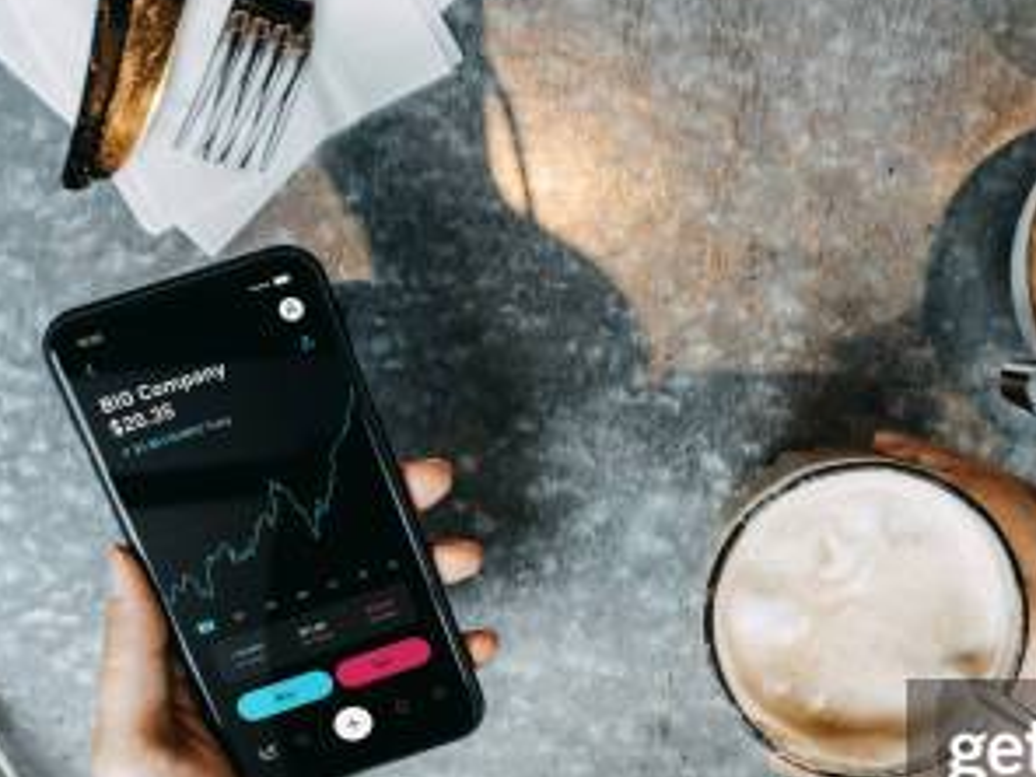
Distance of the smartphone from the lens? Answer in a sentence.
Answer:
Looking through the camera, the smartphone is about 53.1 cm away.
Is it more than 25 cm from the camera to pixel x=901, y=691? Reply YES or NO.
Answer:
YES.
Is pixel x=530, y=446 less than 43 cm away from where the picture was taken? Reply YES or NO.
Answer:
NO.
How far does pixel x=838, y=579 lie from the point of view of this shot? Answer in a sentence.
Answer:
Pixel x=838, y=579 sits 51.4 cm from the camera.
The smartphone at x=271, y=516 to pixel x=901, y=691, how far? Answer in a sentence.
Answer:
A straight line from the smartphone at x=271, y=516 to pixel x=901, y=691 would be 18.9 cm long.
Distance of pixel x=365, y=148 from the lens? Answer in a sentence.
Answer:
Looking through the camera, pixel x=365, y=148 is about 55.6 cm away.
